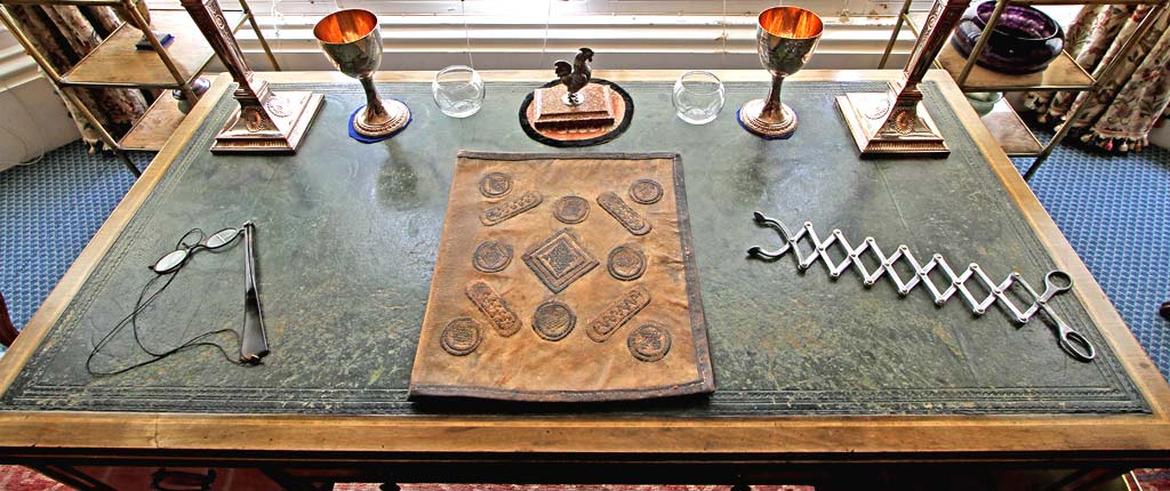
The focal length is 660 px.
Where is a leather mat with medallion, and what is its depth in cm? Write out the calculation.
Location: (565, 283)
Endpoints: (426, 311), (692, 257)
Size in pixels = √((692 - 426)² + (311 - 257)²) = 271 px
Actual size ≈ 29.7 cm
Distance = focal length · actual size / size in pixels = 660 · 29.7 / 271 = 72.3 cm
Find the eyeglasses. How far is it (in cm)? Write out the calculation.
Location: (250, 289)
Endpoints: (193, 230), (266, 353)
Size in pixels = √((266 - 193)² + (353 - 230)²) = 143 px
Actual size ≈ 16.0 cm
Distance = focal length · actual size / size in pixels = 660 · 16.0 / 143 = 73.8 cm
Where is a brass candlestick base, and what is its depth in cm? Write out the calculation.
Location: (890, 126)
Endpoints: (836, 104), (948, 147)
Size in pixels = √((948 - 836)² + (147 - 104)²) = 120 px
Actual size ≈ 16.1 cm
Distance = focal length · actual size / size in pixels = 660 · 16.1 / 120 = 88.6 cm
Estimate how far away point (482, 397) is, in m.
0.636
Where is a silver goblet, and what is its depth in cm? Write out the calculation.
Location: (361, 65)
Endpoints: (338, 11), (389, 136)
Size in pixels = √((389 - 338)² + (136 - 11)²) = 135 px
Actual size ≈ 18.5 cm
Distance = focal length · actual size / size in pixels = 660 · 18.5 / 135 = 90.4 cm
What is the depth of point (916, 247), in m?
0.770
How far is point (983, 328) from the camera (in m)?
0.698
